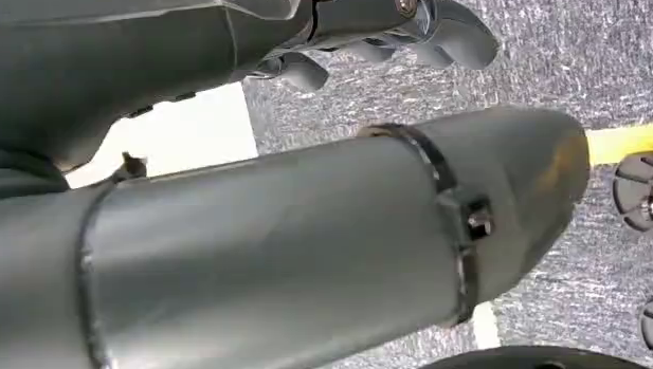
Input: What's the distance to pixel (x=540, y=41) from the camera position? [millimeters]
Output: 513
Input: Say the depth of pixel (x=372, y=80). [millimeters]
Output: 716
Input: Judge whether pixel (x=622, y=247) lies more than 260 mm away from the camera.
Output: Yes.
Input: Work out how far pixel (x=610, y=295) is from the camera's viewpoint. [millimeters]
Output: 523
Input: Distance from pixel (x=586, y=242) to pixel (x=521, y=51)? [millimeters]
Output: 247
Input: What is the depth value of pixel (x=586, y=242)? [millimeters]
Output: 531
